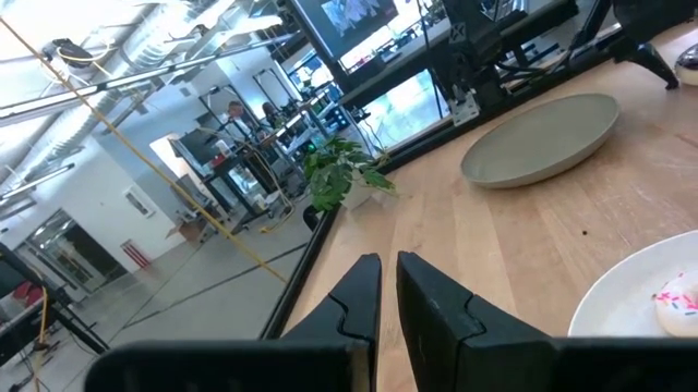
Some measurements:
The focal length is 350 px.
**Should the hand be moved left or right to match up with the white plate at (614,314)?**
Right

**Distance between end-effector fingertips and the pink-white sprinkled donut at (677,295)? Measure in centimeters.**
20.7 centimeters

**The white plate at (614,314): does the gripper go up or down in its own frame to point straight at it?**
Down

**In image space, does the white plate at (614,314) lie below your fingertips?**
Yes

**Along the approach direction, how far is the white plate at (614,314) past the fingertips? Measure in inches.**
3.6 inches

